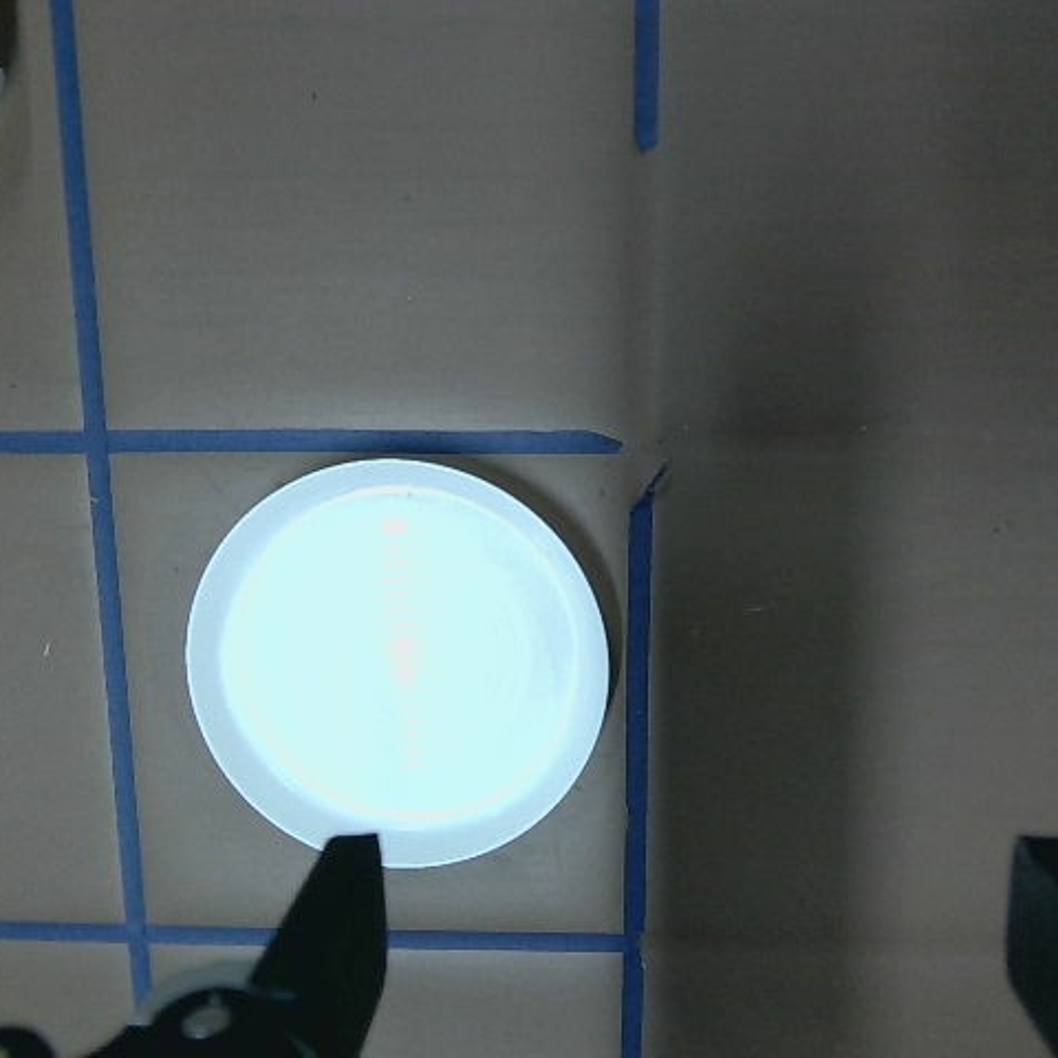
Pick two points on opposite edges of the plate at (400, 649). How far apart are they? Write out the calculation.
True size ≈ 18.5 cm
Edges: (191, 608), (603, 714)
Size in pixels = √((603 - 191)² + (714 - 608)²) = 425 px
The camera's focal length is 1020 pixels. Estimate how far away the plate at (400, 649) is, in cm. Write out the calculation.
Distance = focal length × true size / size in pixels = 1020 × 18.5 / 425 = 44.4 cm
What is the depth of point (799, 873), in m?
0.47
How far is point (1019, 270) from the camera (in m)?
0.42
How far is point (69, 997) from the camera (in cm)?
49.3
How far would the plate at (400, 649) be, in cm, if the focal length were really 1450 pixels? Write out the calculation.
Distance = focal length × true size / size in pixels = 1450 × 18.5 / 425 = 63.1 cm
